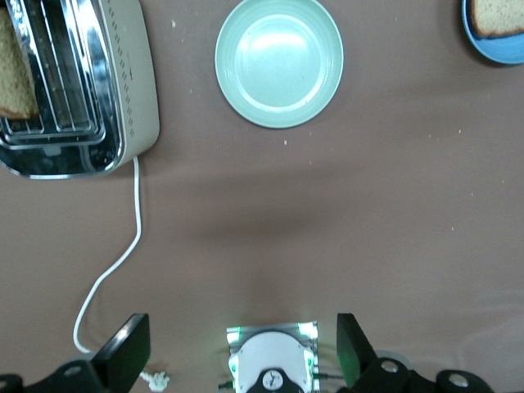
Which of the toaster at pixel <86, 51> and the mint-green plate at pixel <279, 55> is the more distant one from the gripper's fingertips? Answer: The mint-green plate
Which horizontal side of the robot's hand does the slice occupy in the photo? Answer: Left
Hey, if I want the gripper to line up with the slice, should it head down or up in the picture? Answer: Up
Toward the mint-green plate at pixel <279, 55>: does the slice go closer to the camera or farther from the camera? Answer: Farther
